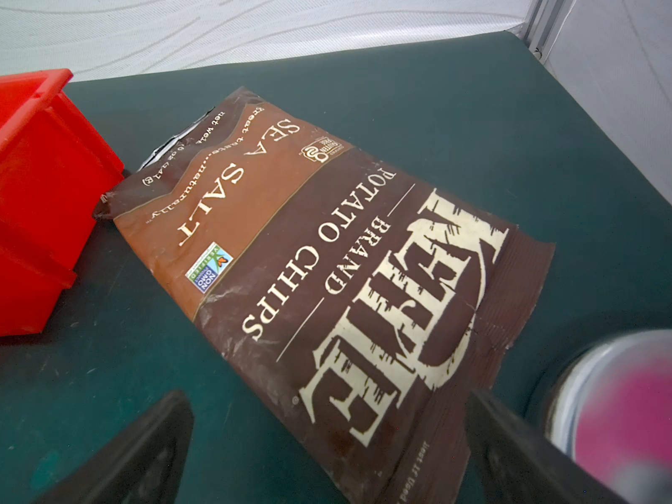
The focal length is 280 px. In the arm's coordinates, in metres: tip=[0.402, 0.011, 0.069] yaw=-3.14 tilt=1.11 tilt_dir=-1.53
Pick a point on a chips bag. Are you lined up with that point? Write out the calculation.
Chips bag: at (327, 397)
Spot straight below the gripper: (333, 426)
Offset right in the image ≈ -0.002 m
Offset up in the image ≈ 0.011 m
Image right, in the arm's axes = (cos(yaw), sin(yaw)) = (cos(-3.14), sin(-3.14)) = (-1.000, -0.002)
Image up, in the arm's axes = (-sin(yaw), cos(yaw)) = (0.002, -1.000)
Move = offset right × image right + offset up × image up = -0.002 × (-1.000, -0.002) + 0.011 × (0.002, -1.000) = (0.002, -0.011) m
Target = tip + move = (0.402, 0.011) + (0.002, -0.011) = (0.404, 0.000) m
Length of the move = √(0.002² + (-0.011)²) = 0.011 m
Lined up (within 0.02 m)? 0.011 < 0.02, so yes
